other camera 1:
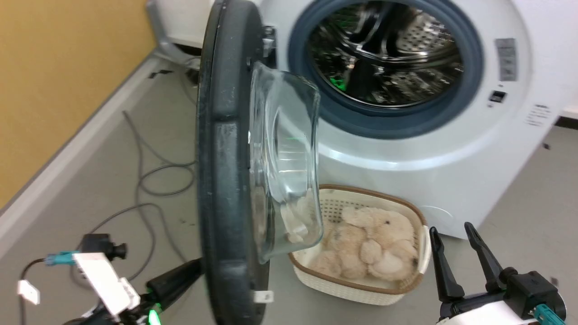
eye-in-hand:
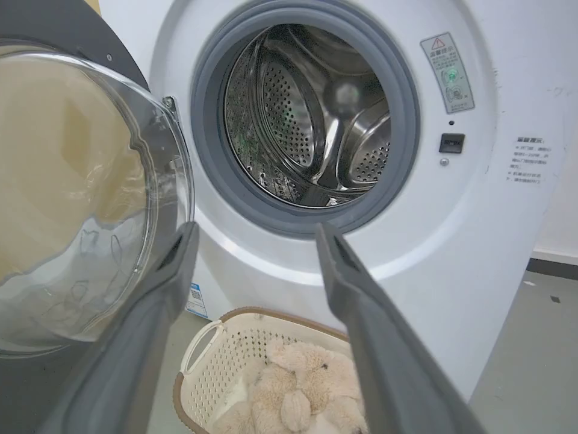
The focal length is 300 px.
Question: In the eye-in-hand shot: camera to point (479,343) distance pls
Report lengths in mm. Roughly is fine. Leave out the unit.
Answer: 435

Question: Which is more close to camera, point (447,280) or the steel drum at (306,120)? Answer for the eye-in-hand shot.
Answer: point (447,280)

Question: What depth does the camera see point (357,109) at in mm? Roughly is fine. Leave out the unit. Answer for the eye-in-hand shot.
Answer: 735

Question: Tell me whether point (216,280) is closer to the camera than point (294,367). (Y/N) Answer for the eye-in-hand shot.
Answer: N

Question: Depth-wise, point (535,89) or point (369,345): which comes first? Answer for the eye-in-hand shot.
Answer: point (369,345)

